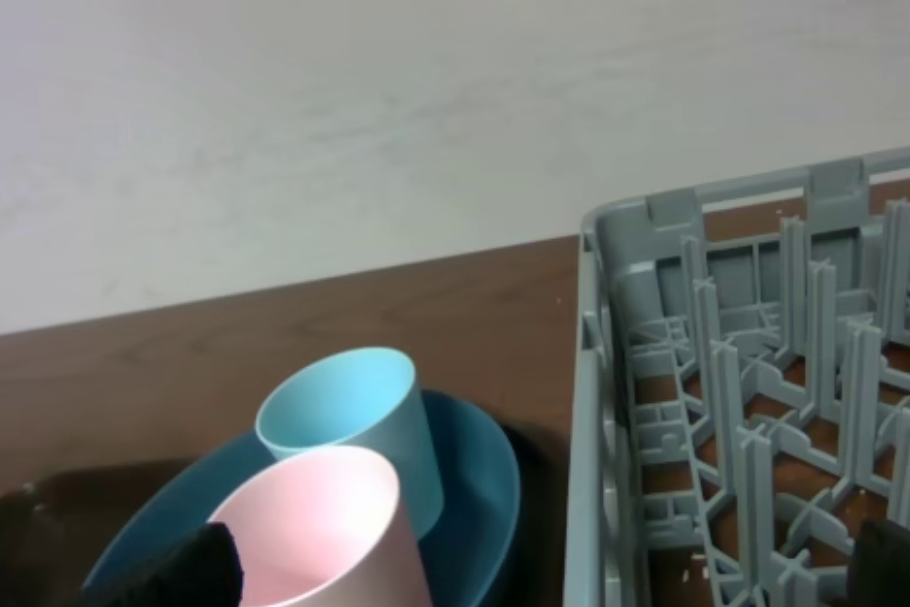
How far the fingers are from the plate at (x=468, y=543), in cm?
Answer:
22.3 cm
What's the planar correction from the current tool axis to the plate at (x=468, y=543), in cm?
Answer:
3.1 cm to the left and 14.4 cm down
